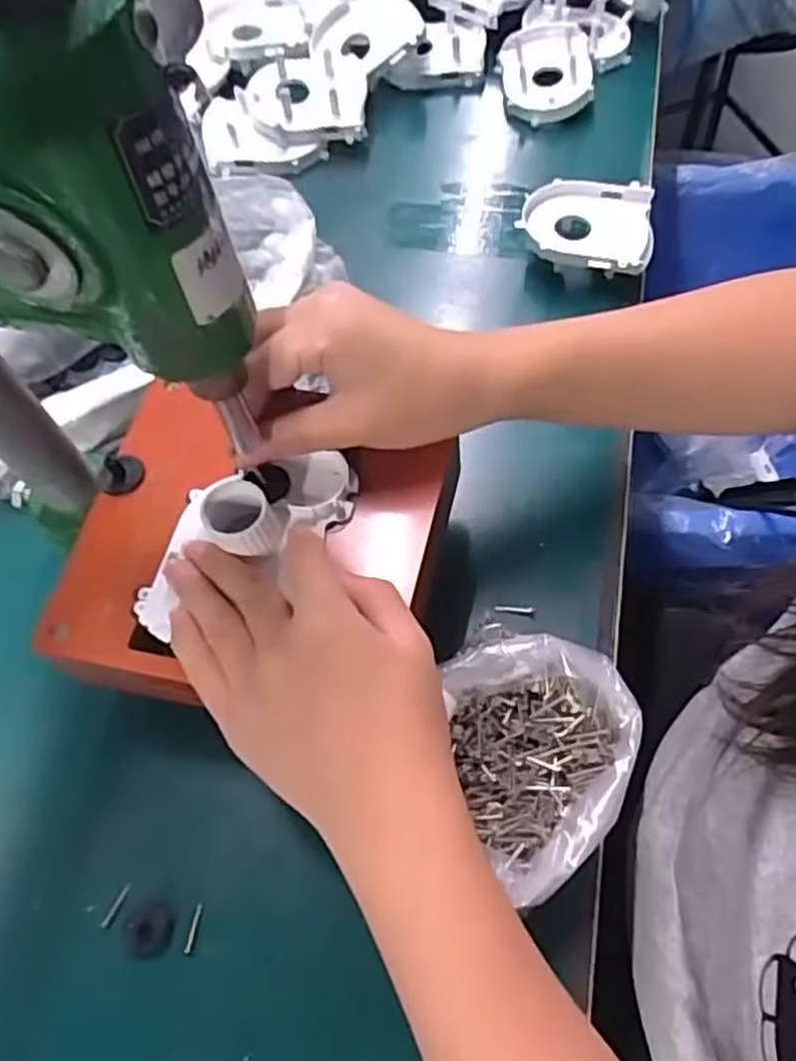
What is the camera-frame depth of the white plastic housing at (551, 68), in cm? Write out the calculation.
Edges: (546, 21), (545, 126)
Physical span across the view ≈ 7.8 cm
Apparent span = sqrt((546 - 545)^2 + (126 - 21)^2) = 105 px
Focal length ≈ 750 px
Depth = focal length * physical span / apparent span = 750 * 7.8 / 105 = 55.7 cm
